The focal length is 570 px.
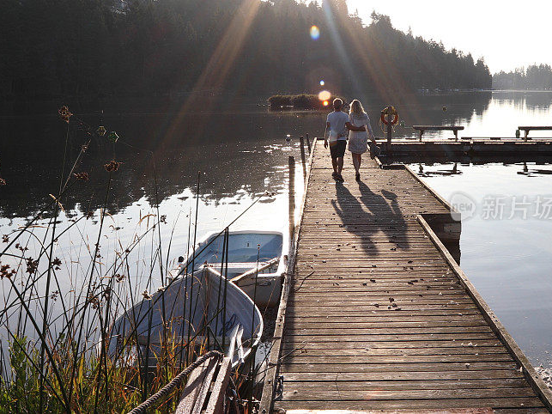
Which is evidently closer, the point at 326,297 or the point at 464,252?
the point at 326,297

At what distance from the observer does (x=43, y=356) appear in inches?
134

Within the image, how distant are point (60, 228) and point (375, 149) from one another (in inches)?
328

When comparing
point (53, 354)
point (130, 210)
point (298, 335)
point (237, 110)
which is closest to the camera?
point (53, 354)

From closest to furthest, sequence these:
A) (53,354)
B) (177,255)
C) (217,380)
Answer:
(217,380)
(53,354)
(177,255)

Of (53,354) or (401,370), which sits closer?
(53,354)

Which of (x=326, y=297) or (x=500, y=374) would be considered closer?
(x=500, y=374)

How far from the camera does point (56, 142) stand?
32789 mm

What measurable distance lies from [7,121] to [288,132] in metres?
23.5

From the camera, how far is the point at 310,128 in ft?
132

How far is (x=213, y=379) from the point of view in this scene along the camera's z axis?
3187mm

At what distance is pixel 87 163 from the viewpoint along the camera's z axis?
995 inches

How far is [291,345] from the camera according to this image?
17.5 ft

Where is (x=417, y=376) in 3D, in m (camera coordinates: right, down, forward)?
(1.17, 1.40, 4.69)

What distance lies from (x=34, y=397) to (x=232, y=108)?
65.1m

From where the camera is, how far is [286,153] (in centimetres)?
2819

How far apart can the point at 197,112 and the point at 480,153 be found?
37.8m

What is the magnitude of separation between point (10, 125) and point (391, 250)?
40527 mm

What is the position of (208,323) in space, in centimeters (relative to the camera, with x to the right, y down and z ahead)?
(-49, 84, 416)

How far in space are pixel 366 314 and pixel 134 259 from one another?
6849mm

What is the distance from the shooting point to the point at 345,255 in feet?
26.6

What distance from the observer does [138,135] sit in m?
36.1

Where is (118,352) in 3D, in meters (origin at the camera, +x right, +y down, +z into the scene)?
(-1.10, 1.02, 4.05)
